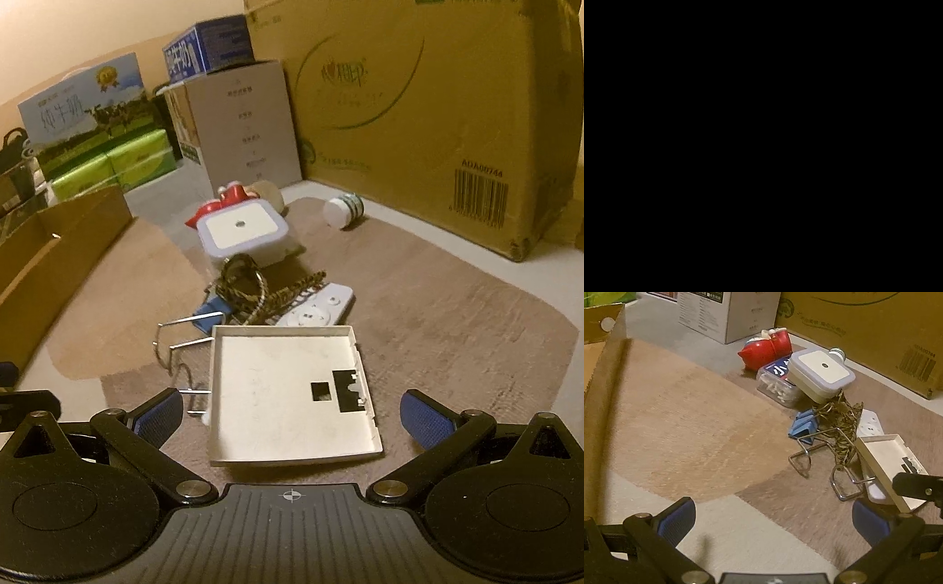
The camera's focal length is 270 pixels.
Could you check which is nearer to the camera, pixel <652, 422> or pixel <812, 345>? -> Pixel <652, 422>
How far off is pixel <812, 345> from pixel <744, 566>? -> 39cm
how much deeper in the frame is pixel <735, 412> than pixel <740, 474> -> 6cm
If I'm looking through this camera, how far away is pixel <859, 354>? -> 42cm
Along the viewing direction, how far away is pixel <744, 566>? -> 18cm
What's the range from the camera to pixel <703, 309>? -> 39cm
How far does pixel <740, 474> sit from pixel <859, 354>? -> 31cm
